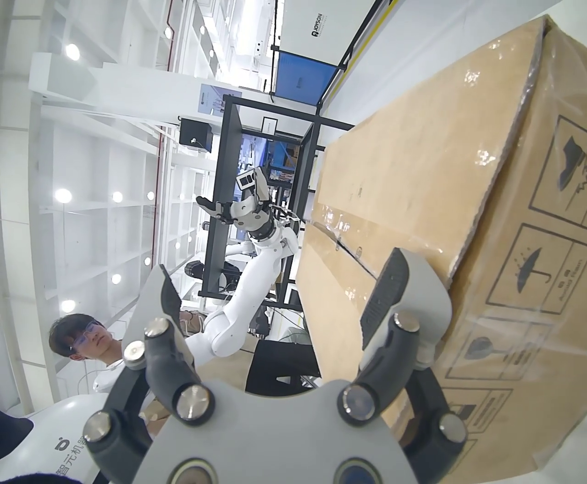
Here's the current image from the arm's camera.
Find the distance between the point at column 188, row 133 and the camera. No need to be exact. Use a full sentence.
In camera coordinates, the point at column 188, row 133 has a depth of 2.8 meters.
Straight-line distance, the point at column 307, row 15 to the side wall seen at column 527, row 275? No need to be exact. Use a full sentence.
Between the point at column 307, row 15 and the side wall seen at column 527, row 275, the distance is 3.3 meters.
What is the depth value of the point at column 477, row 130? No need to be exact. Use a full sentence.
The point at column 477, row 130 is at a depth of 0.1 meters.
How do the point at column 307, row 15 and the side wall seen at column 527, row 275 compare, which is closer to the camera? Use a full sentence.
In the comparison between the point at column 307, row 15 and the side wall seen at column 527, row 275, the closer to the camera is the side wall seen at column 527, row 275.
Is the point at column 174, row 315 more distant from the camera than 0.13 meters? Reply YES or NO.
NO
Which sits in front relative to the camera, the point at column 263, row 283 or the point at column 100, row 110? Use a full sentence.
Of the point at column 263, row 283 and the point at column 100, row 110, the one in front from the camera's view is the point at column 263, row 283.
